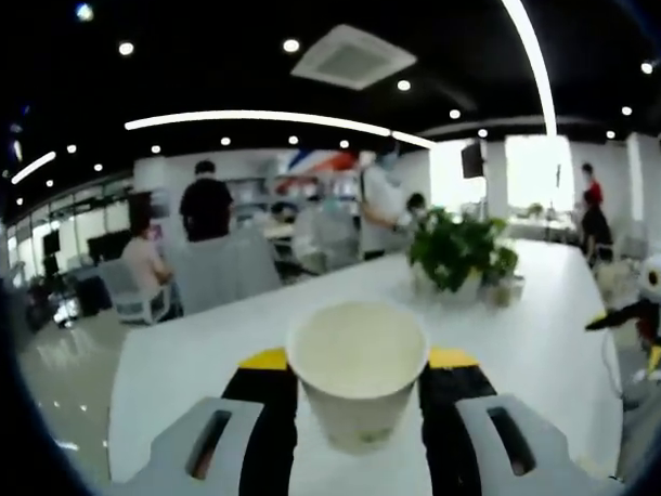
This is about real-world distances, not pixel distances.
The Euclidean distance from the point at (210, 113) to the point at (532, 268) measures 3.66m.
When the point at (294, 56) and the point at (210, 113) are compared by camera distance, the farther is the point at (210, 113).
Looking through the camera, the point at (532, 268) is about 0.81m away.
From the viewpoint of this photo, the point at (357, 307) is 0.12m away.
